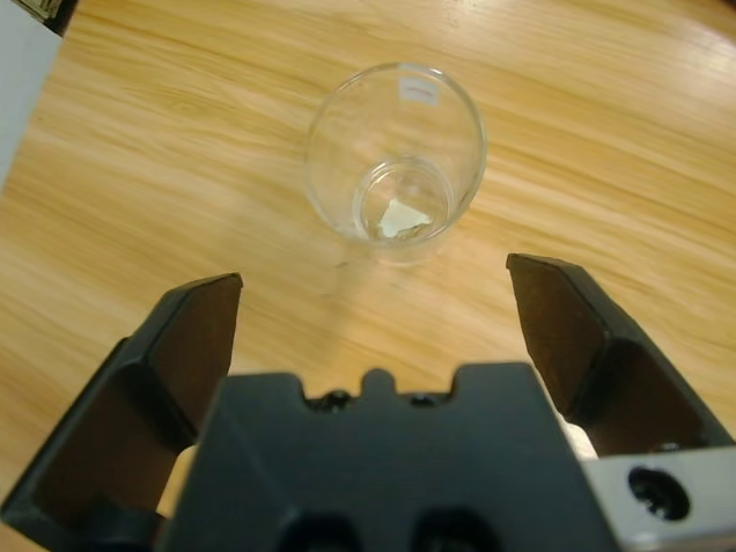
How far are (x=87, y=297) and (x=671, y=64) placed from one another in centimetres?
41.7

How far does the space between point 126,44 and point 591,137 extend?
33.9 cm

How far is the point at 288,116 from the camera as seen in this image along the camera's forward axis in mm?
241

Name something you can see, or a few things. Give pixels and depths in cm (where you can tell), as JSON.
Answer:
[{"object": "coffee", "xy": [399, 219], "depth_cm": 21.7}, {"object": "small clear drinking glass", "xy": [394, 160]}]

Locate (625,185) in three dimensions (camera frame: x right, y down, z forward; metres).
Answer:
(0.148, -0.052, 0.197)

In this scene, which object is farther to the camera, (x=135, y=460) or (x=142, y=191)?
(x=142, y=191)

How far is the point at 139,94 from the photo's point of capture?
0.875ft

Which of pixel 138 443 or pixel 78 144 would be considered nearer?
pixel 138 443

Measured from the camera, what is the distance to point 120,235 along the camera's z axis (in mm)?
258

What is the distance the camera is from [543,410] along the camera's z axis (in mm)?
50

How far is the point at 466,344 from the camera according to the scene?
0.672ft

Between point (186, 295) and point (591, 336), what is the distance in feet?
0.329

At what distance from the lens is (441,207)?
214 mm

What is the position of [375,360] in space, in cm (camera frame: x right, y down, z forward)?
(0.5, 5.4, 21.4)

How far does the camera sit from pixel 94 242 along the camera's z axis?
0.262 meters

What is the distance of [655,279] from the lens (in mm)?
189

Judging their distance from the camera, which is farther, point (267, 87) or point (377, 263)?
point (267, 87)

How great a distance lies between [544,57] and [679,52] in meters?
0.078
